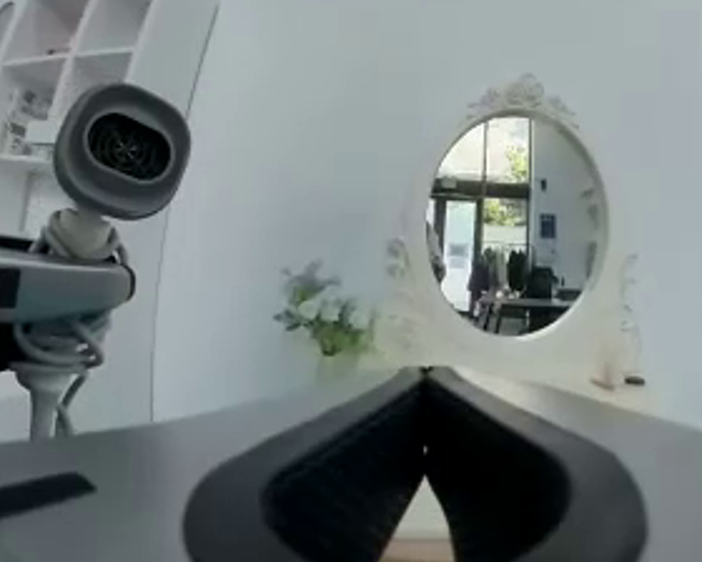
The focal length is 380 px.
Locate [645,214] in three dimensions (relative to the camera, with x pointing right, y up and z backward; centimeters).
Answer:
(73.8, 13.2, -77.5)

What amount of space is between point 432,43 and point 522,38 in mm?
257

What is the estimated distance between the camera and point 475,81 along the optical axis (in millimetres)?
847

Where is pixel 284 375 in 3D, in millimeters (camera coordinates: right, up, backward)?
(-171, -241, -1011)

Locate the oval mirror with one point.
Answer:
(517,189)

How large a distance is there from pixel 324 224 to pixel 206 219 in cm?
34.5

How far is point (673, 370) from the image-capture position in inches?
30.87

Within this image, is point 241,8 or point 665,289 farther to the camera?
point 241,8

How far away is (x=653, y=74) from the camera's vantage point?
742 mm

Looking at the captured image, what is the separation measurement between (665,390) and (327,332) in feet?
2.813

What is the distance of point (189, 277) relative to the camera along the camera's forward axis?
1065mm

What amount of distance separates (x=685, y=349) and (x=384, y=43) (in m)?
1.164

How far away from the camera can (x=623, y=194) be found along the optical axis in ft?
2.569

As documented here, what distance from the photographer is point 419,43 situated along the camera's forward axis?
0.874 metres

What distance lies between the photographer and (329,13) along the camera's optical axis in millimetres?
929

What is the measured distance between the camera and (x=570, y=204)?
0.838m

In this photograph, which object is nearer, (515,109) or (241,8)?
(515,109)
